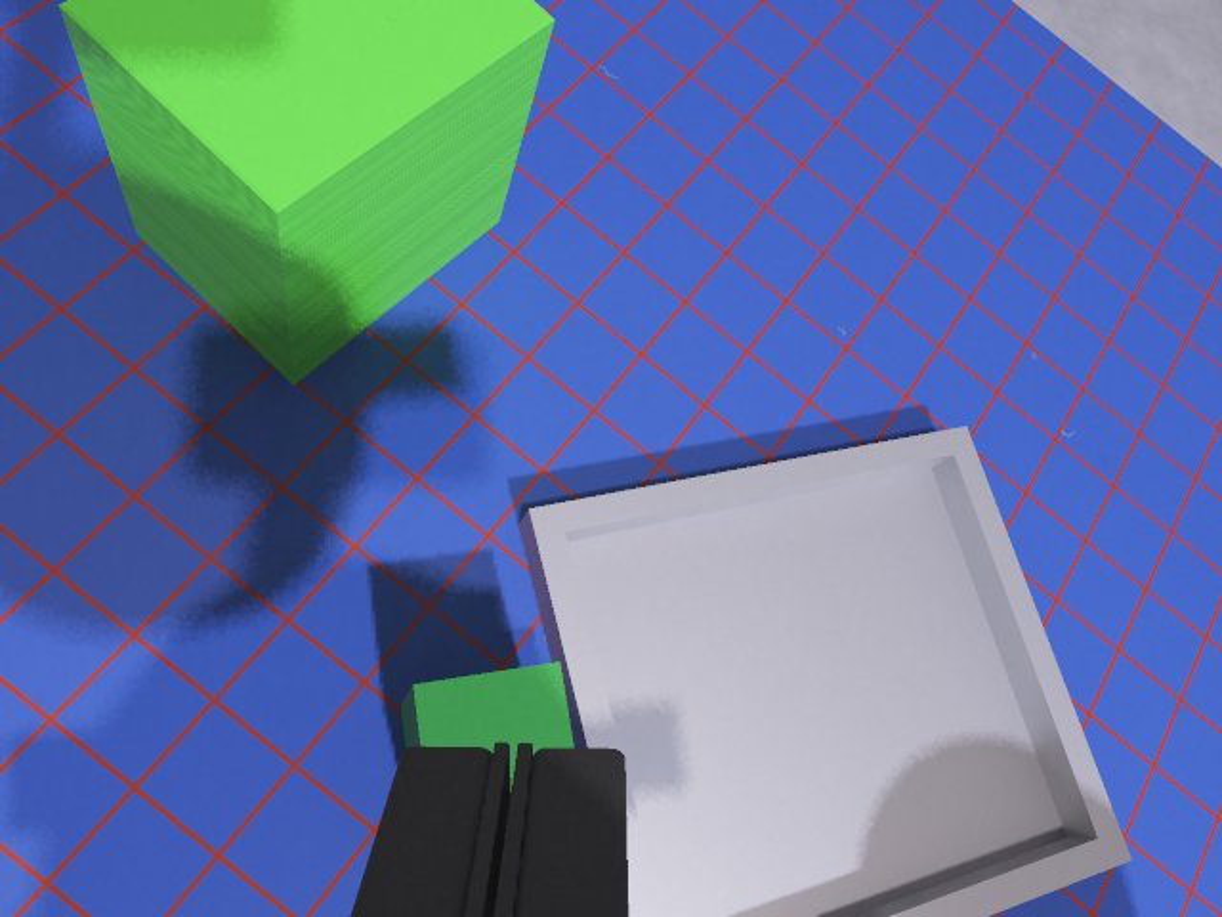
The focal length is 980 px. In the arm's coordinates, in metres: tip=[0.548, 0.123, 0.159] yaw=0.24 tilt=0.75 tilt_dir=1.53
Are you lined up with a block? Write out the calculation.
Block: pixel (310, 146)
Spot straight below the gripper: (446, 794)
Error right in the image ≈ -0.035 m
Error up in the image ≈ 0.108 m
Image right, in the arm's axes = (cos(yaw), sin(yaw)) = (cos(0.24), sin(0.24)) = (0.971, 0.238)
Image up, in the arm's axes = (-sin(yaw), cos(yaw)) = (-0.238, 0.971)
Move = error right * image right + error up * image up = -0.035 * (0.971, 0.238) + 0.108 * (-0.238, 0.971) = (-0.060, 0.097) m
Goal = tip + move = (0.548, 0.123) + (-0.060, 0.097) = (0.488, 0.220) m
Distance to move = sqrt((-0.060)^2 + 0.097^2) = 0.114 m
Lined up (within 0.02 m)? 0.114 >= 0.02, so no
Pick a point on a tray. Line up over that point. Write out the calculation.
Tray: pixel (821, 688)
Spot straight below the gripper: (446, 794)
Error right in the image ≈ 0.096 m
Error up in the image ≈ 0.027 m
Image right, in the arm's axes = (cos(yaw), sin(yaw)) = (cos(0.24), sin(0.24)) = (0.971, 0.238)
Image up, in the arm's axes = (-sin(yaw), cos(yaw)) = (-0.238, 0.971)
Move = error right * image right + error up * image up = 0.096 * (0.971, 0.238) + 0.027 * (-0.238, 0.971) = (0.087, 0.049) m
Goal = tip + move = (0.548, 0.123) + (0.087, 0.049) = (0.635, 0.172) m
Distance to move = sqrt(0.087^2 + 0.049^2) = 0.100 m
Already lined up (within 0.02 m)? 0.100 >= 0.02, so no
